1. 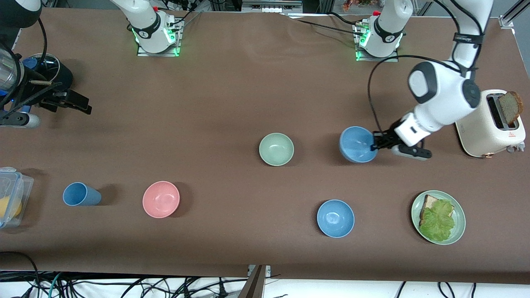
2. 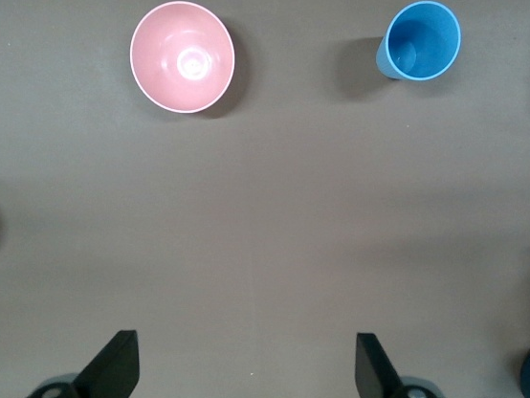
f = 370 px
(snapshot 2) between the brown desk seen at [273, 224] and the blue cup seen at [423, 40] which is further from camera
The brown desk
